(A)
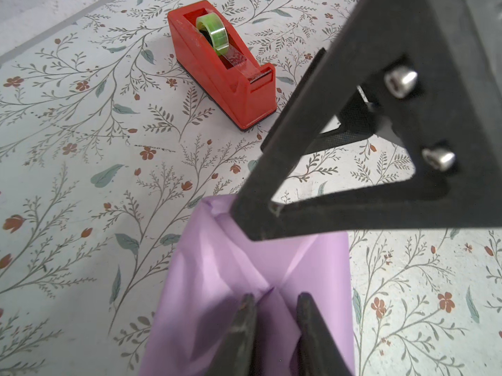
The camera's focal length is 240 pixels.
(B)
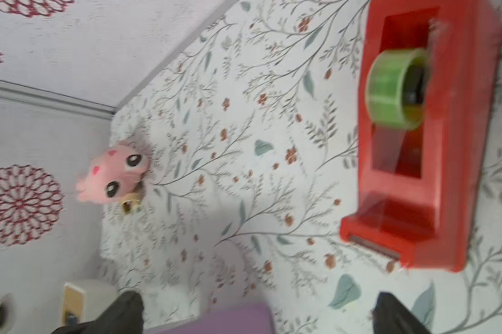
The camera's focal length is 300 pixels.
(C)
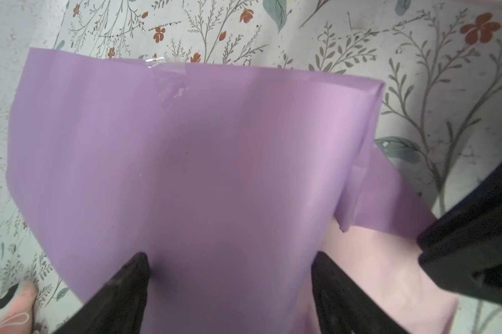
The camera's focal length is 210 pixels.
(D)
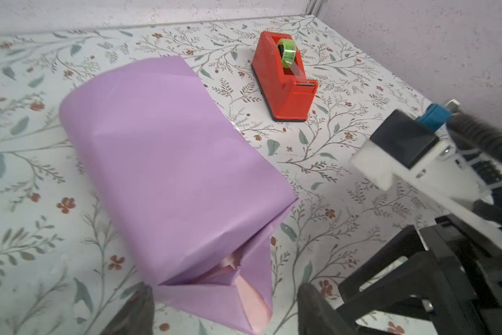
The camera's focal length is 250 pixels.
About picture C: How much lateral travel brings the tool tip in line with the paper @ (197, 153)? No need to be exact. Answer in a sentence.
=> Measured sideways from the fingers, the position of the paper @ (197, 153) is 13 mm left.
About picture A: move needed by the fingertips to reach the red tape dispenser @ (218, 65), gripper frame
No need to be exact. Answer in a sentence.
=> In gripper coordinates, the offset from the fingertips to the red tape dispenser @ (218, 65) is 67 mm left, 68 mm up and 233 mm forward.
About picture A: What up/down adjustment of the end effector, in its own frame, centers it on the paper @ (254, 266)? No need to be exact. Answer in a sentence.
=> Measured in the wrist cam image, the paper @ (254, 266)'s vertical distance from the end effector's aim line is 8 mm up.
